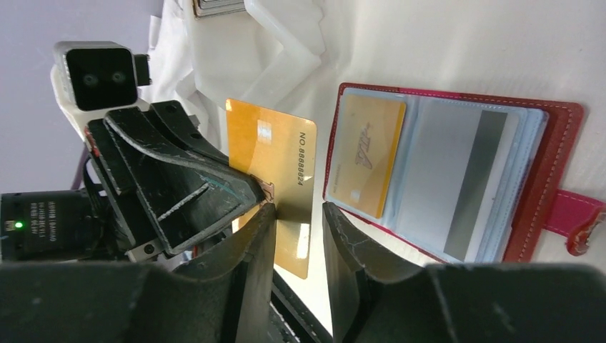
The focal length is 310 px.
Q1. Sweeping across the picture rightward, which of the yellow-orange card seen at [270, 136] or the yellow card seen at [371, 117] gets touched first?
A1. the yellow-orange card

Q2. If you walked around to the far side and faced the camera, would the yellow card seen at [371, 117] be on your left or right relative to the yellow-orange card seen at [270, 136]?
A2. left

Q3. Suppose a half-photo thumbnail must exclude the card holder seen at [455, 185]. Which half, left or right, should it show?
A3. left

